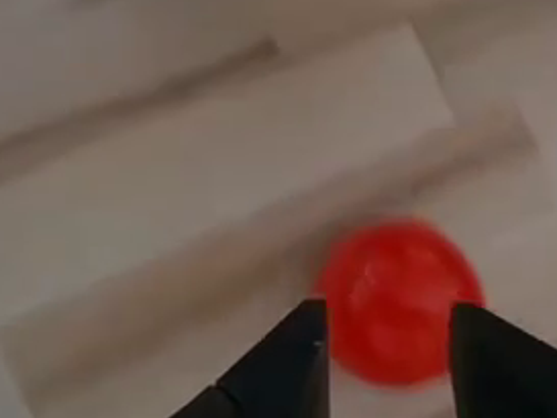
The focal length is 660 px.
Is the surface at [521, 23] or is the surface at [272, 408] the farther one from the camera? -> surface at [521, 23]
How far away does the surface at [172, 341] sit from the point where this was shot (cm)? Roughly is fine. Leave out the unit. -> 23
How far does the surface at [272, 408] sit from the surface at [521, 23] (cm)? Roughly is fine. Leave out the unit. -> 22
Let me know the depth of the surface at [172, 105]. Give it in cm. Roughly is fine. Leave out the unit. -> 23
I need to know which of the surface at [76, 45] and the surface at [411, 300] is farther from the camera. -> surface at [76, 45]
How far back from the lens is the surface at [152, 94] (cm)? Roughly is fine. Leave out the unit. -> 23
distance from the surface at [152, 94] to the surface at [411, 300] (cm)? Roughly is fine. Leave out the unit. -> 11
